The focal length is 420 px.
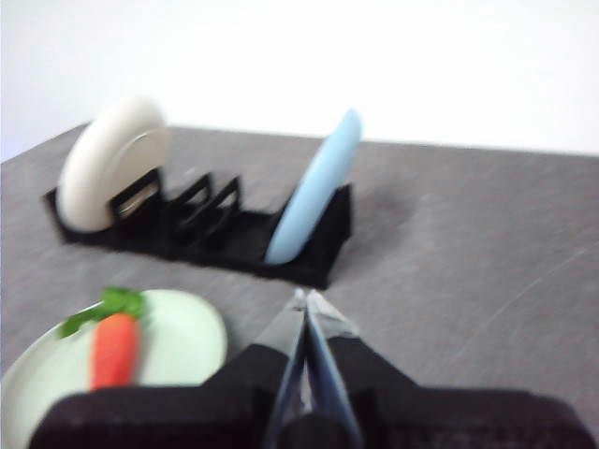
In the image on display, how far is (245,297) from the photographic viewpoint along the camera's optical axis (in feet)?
1.593

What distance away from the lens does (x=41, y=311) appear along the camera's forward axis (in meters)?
0.488

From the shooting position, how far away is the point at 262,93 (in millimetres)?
853

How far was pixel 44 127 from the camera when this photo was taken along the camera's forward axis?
3.576ft

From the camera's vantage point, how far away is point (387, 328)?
43.2cm

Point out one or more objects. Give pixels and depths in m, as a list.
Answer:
- plate (182,342): 0.432 m
- rack (226,235): 0.580 m

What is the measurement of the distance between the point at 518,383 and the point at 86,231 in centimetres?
53.0

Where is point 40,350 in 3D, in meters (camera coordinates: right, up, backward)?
(-0.276, -0.132, -0.439)

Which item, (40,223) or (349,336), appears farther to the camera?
(40,223)

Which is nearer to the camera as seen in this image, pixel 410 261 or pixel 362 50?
pixel 410 261

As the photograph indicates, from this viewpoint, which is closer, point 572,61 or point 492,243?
point 492,243

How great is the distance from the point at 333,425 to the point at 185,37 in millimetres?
902

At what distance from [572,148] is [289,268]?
0.548m

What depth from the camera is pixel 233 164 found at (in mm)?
788

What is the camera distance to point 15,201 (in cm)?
72.6

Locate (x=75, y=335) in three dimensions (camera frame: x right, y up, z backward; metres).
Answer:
(-0.248, -0.120, -0.454)

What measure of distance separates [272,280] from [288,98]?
461mm

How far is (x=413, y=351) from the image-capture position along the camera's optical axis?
406 millimetres
